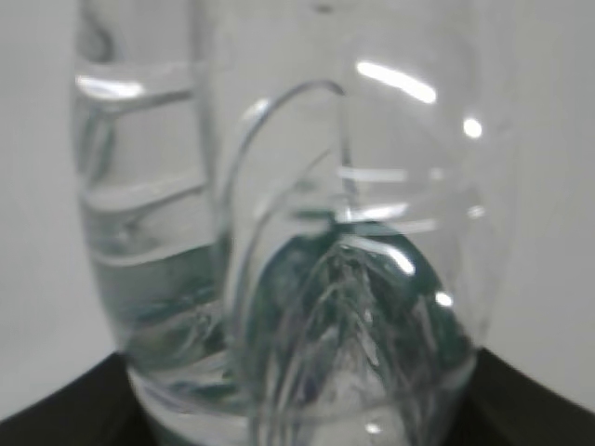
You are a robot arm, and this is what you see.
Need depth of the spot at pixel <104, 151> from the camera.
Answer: 29.5 cm.
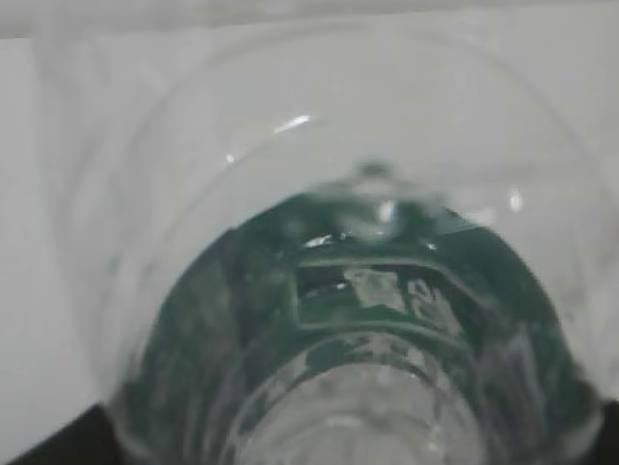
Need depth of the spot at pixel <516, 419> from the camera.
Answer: 9.5 cm.
